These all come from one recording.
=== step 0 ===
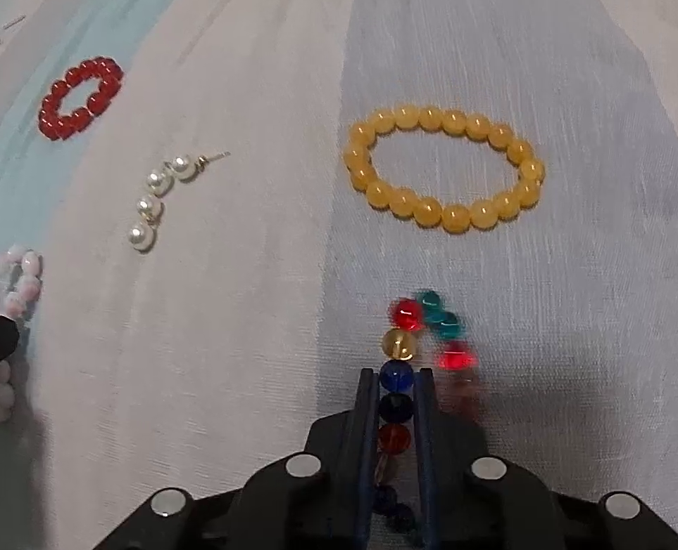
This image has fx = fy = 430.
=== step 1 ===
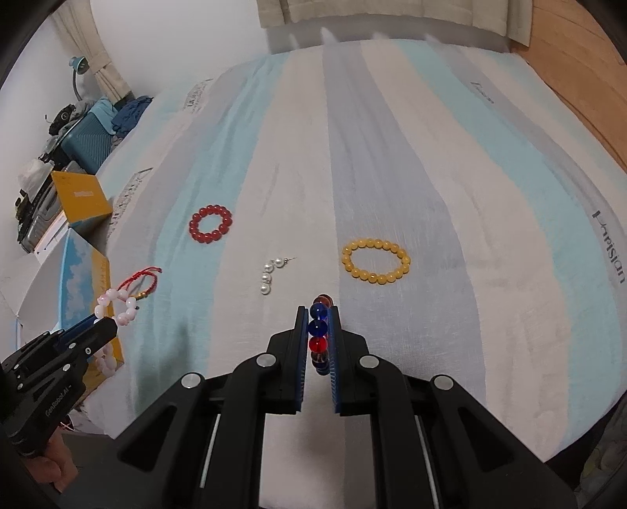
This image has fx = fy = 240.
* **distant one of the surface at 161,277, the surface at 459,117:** surface at 459,117
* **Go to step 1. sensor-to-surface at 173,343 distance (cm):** 24.3
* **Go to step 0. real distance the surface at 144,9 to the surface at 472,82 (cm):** 26.6
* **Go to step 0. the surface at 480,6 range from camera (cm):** 18.8
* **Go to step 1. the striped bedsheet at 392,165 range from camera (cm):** 33.8
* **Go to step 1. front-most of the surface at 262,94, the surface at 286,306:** surface at 286,306
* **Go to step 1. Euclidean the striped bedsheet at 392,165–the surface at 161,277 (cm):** 38.2
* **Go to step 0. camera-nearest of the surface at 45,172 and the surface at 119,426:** surface at 119,426
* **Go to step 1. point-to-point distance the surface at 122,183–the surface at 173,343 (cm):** 58.1
